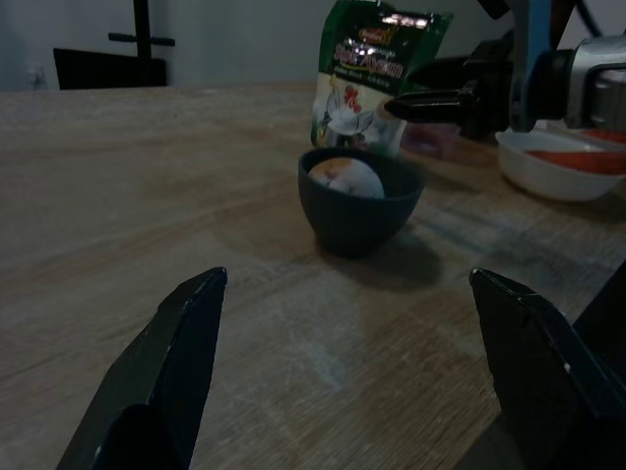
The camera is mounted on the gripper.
Seen from the camera, the pouch at [373, 75] lies at a depth of forty-five centimetres.
In camera coordinates, the bowl at [358, 197] has a depth of twenty-seven centimetres.
The surface at [334, 404] is at a depth of twenty-one centimetres.
The distance between the lens and the surface at [302, 246] is thirty-three centimetres.
The z-distance from the camera to the surface at [202, 236] is thirty-three centimetres.
The estimated distance from the surface at [202, 236] to the bowl at [358, 197] is thirteen centimetres.
The surface at [429, 243] sits thirty-six centimetres from the camera.
